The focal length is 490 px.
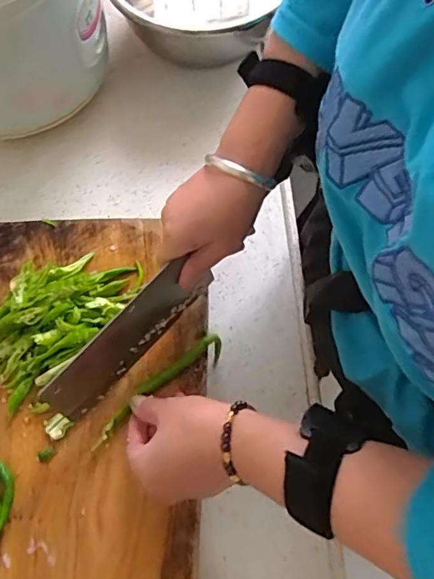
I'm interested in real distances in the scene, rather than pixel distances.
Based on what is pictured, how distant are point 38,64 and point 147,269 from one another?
23.3 centimetres

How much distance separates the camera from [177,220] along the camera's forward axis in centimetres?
38.3

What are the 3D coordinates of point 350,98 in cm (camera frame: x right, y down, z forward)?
(6.3, -9.4, 23.7)

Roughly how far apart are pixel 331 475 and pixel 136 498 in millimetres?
190

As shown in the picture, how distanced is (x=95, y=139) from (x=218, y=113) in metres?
0.150

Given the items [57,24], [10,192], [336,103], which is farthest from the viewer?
[10,192]

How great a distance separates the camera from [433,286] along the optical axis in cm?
21.2

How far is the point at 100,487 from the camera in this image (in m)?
0.424

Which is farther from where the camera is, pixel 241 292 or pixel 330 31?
pixel 241 292

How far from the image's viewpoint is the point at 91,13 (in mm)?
463

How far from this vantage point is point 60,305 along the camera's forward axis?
0.437m

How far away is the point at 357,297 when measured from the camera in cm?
36.6

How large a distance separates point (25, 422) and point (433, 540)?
324 millimetres

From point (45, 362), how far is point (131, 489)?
0.423ft

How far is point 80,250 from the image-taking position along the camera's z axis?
18.90 inches

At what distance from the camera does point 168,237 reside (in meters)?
0.387

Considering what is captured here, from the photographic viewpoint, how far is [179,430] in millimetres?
363

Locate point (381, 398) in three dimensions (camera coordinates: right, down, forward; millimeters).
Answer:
(111, 72, 370)

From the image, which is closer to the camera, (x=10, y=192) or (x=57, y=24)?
(x=57, y=24)

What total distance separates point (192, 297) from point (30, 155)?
26.9 centimetres

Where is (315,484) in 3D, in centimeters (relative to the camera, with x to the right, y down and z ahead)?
(5.3, 10.9, 30.7)

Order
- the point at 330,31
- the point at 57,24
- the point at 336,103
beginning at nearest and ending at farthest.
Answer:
the point at 336,103, the point at 330,31, the point at 57,24

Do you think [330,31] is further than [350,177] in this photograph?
Yes
